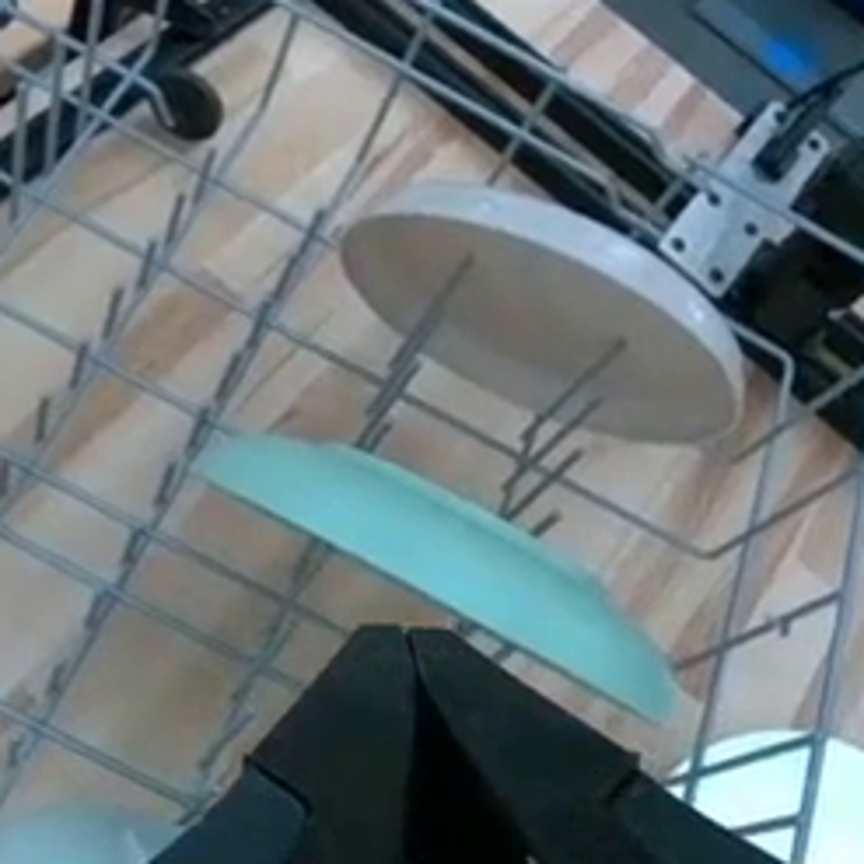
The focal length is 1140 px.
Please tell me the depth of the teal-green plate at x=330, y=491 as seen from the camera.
350 mm

